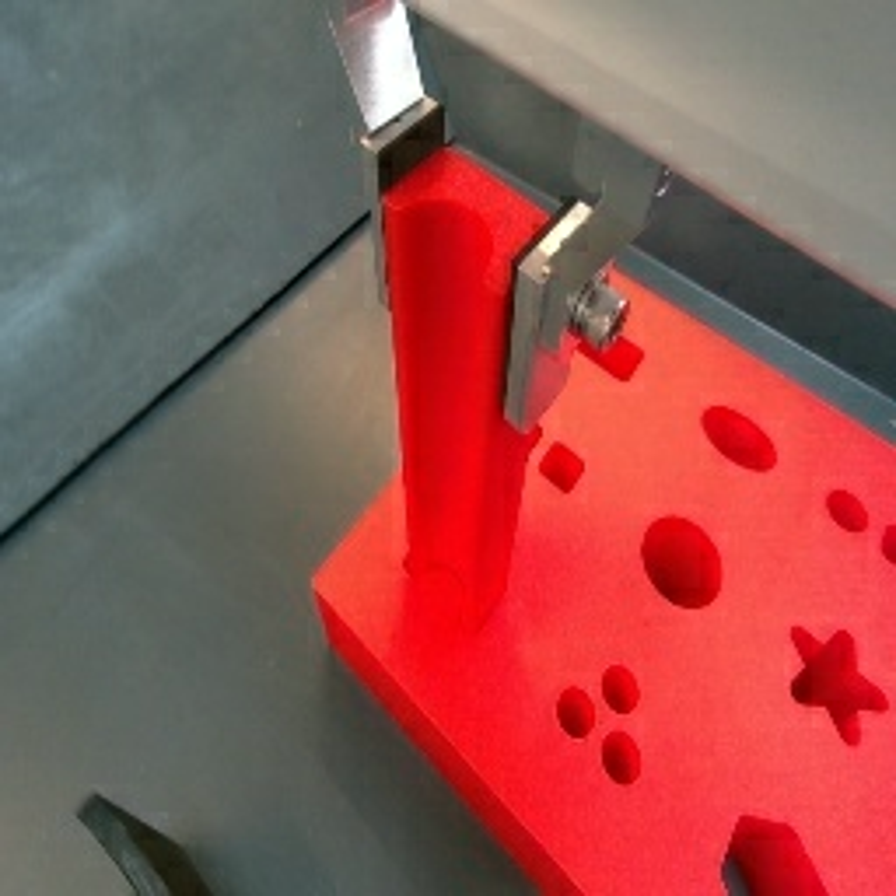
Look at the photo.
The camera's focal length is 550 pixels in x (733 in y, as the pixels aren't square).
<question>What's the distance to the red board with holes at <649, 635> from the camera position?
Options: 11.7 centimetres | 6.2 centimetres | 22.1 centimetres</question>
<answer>22.1 centimetres</answer>
